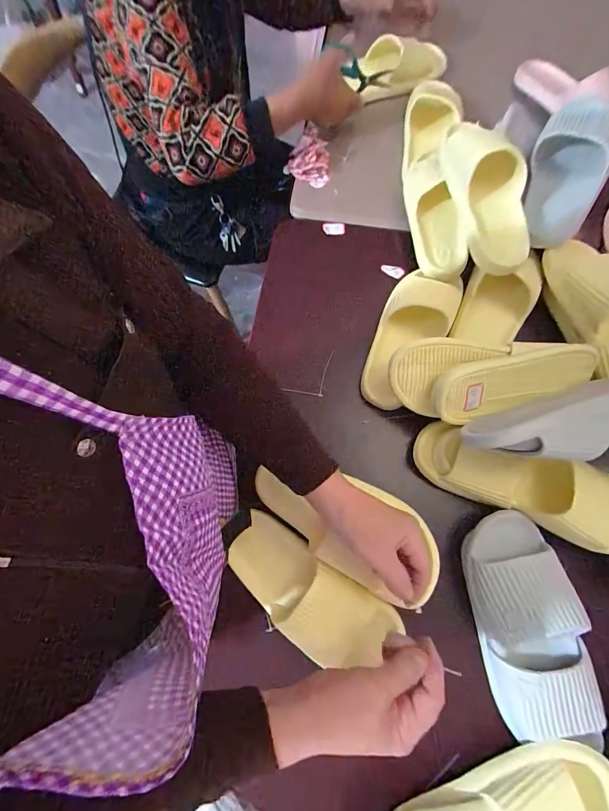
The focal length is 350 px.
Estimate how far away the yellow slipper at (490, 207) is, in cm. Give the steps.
Edges: (463, 122), (514, 271)
True size parallel to the image plane ~ 23.1 cm
Size in the image = sqrt((514 - 463)**2 + (271 - 122)**2) = 157 px
Distance = focal length * true size / size in the image = 350 * 23.1 / 157 = 51.5 cm
